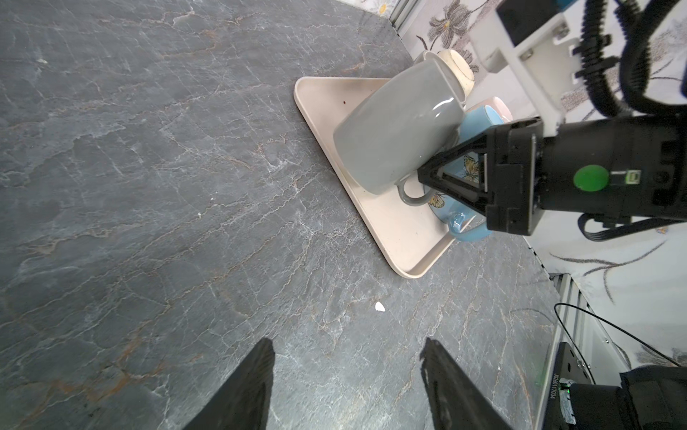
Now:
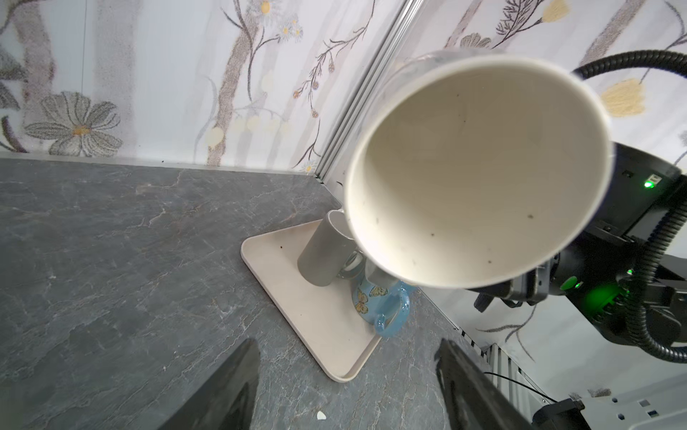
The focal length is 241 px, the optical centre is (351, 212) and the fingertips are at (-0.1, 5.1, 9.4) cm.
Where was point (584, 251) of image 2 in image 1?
out of view
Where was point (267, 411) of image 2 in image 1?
[320, 289]
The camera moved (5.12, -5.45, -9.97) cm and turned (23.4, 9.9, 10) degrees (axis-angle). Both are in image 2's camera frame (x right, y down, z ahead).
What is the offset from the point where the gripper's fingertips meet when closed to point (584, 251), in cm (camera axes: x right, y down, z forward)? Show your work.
In image 1: out of view, so can't triangulate
Depth ≈ 19.4 cm
Right of the camera = (x - centre x) * depth / focal length = (584 - 351) * 19.4 / 241 = 18.8 cm
Down from the camera = (y - centre y) * depth / focal length = (251 - 212) * 19.4 / 241 = 3.1 cm
From the fingertips = (right, down, depth) - fingertips = (18.8, 3.1, 19.4) - (-0.1, 5.1, 9.4) = (18.9, -2.0, 10.0) cm
Between the fingers? no
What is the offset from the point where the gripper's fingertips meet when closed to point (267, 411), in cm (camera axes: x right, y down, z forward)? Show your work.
In image 1: (320, 289)
Lens distortion: small, but non-square pixels can throw off triangulation
Depth ≈ 26.6 cm
Right of the camera ≈ -9.4 cm
Down from the camera ≈ 20.6 cm
From the fingertips = (right, down, depth) - fingertips = (-9.4, 20.6, 26.6) - (-0.1, 5.1, 9.4) = (-9.3, 15.5, 17.2) cm
Between the fingers? no
